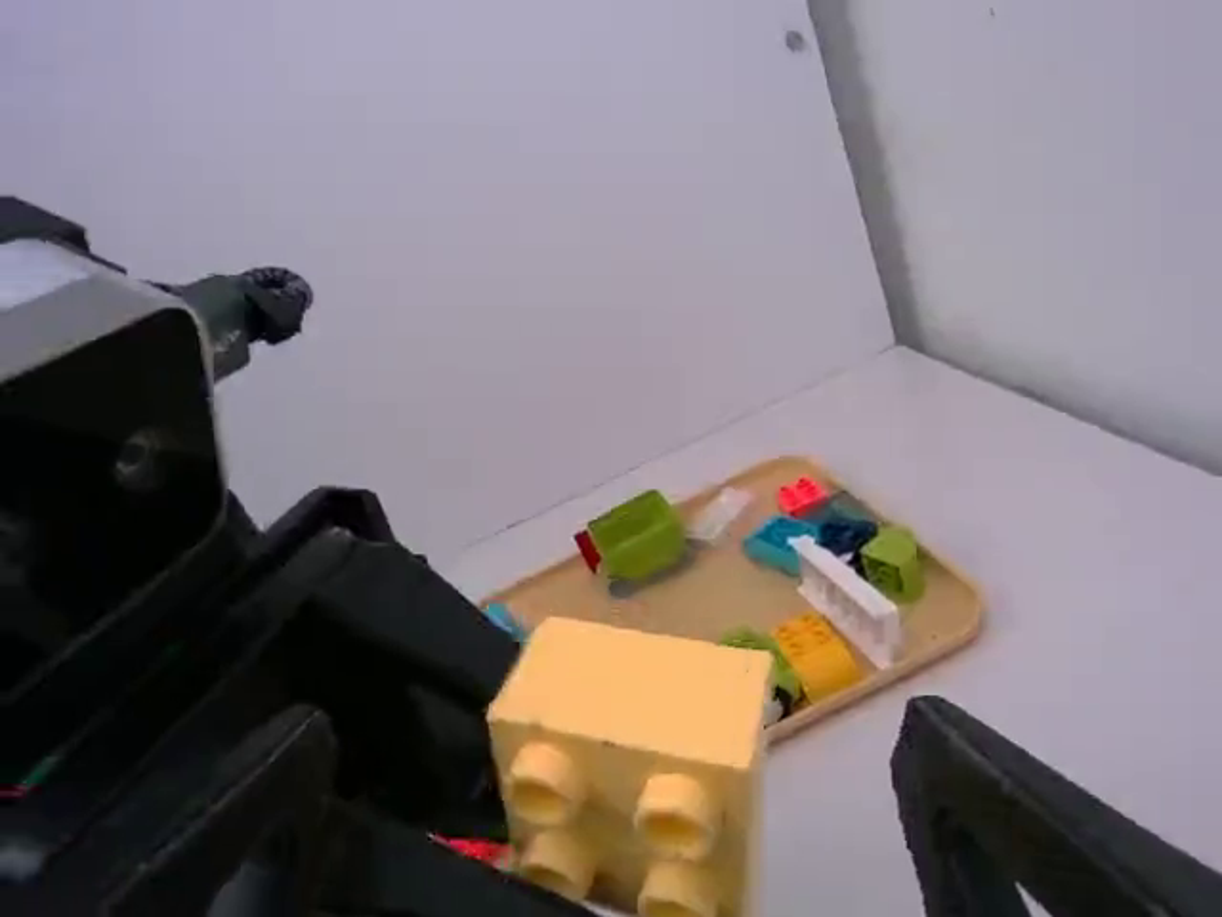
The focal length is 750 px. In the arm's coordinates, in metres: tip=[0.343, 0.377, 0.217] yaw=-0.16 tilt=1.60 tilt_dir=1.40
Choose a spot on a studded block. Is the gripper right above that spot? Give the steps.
Studded block: at (631, 734)
Where the gripper would land: (618, 742)
Error right in the image ≈ 0.004 m
Error up in the image ≈ -0.006 m
Image right, in the arm's axes = (cos(yaw), sin(yaw)) = (cos(-0.16), sin(-0.16)) = (0.987, -0.159)
Image up, in the arm's axes = (-sin(yaw), cos(yaw)) = (0.159, 0.987)
Move = error right * image right + error up * image up = 0.004 * (0.987, -0.159) + (-0.006) * (0.159, 0.987) = (0.003, -0.007) m
Target = tip + move = (0.343, 0.377) + (0.003, -0.007) = (0.346, 0.370) m
Length of the move = sqrt(0.003^2 + (-0.007)^2) = 0.008 m
Lined up (within 0.02 m)? 0.008 < 0.02, so yes
